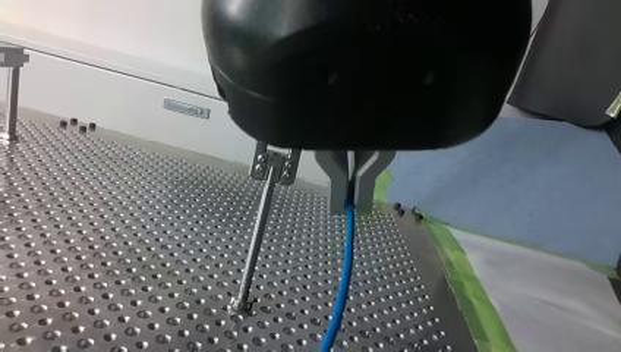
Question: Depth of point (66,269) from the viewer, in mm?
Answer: 334 millimetres

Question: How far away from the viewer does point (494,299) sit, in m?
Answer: 0.483 metres

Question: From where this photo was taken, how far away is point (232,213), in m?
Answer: 0.516 metres

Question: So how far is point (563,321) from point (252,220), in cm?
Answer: 36.4 centimetres

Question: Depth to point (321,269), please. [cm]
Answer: 43.9 centimetres

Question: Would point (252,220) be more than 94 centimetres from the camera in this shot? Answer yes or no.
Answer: No

